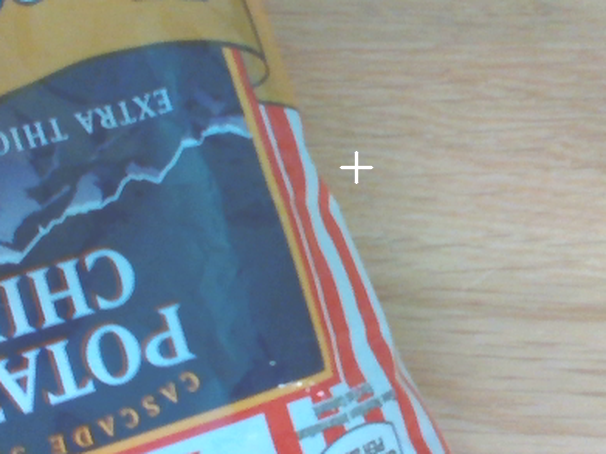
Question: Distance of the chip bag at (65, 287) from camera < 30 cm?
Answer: yes

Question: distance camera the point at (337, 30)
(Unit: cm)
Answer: ~20.4 cm

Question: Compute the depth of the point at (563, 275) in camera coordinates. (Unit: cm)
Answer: ~20.4 cm

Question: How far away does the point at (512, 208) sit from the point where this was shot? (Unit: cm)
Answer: ~20.5 cm

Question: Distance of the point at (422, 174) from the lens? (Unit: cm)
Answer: ~20.4 cm

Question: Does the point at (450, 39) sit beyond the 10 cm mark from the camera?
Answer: yes

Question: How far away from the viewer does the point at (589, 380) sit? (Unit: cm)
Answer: ~20.4 cm

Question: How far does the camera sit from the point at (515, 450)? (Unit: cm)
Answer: ~20.2 cm

